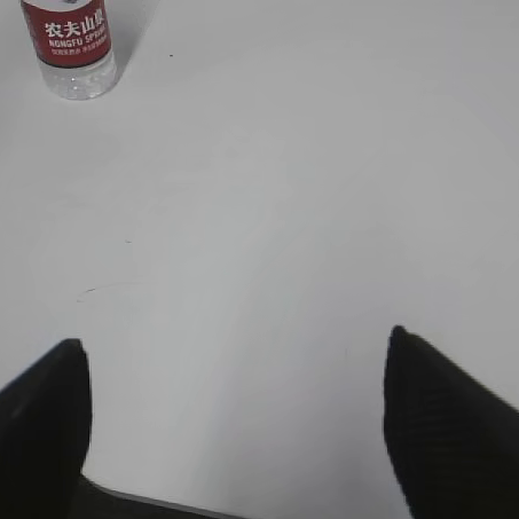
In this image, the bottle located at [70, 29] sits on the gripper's left.
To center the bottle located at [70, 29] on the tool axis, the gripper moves 0.12 meters left and 0.05 meters up.
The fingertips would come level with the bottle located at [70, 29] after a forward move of 0.36 meters.
